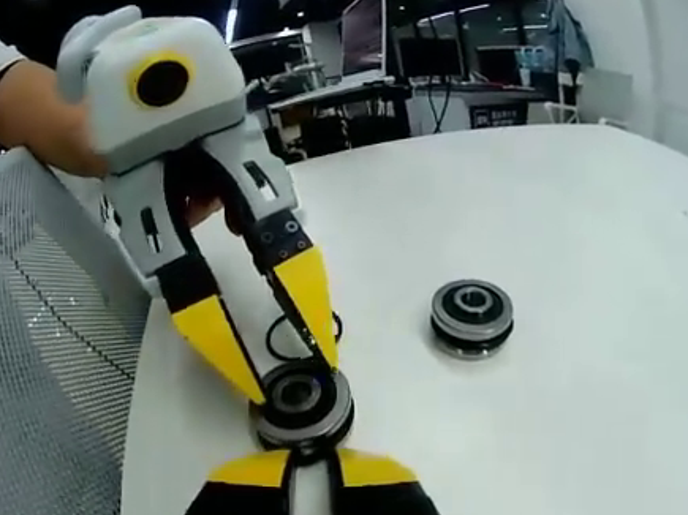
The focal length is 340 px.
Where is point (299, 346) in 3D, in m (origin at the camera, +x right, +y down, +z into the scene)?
(-0.023, 0.048, 0.173)

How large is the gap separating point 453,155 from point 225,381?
1.437 feet

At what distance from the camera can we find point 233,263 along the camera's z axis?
0.887 ft

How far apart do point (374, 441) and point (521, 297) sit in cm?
12.2

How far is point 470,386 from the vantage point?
13.4cm

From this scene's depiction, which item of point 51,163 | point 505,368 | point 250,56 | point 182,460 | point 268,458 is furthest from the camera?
point 250,56

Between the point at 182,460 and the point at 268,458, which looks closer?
the point at 268,458

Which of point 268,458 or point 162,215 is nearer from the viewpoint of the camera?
point 268,458

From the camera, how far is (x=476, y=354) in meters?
0.15

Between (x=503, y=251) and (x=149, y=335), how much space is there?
0.26 metres

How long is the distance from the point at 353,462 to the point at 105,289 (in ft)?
0.74

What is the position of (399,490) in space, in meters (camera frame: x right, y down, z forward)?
(0.017, 0.061, 0.073)

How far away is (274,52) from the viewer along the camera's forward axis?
10.938 feet

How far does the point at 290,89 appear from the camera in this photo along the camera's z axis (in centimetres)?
355.4

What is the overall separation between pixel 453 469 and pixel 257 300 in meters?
0.16

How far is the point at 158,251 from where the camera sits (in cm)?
12.6

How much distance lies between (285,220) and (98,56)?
4.42 inches

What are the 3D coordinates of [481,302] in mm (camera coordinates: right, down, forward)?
(69, 21, 156)

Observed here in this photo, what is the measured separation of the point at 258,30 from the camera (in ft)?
13.08

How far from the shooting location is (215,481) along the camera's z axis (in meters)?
0.07

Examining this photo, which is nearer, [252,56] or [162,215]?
[162,215]

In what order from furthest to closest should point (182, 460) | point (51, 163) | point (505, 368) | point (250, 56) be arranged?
1. point (250, 56)
2. point (51, 163)
3. point (505, 368)
4. point (182, 460)

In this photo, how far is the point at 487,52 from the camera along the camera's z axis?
266.4cm
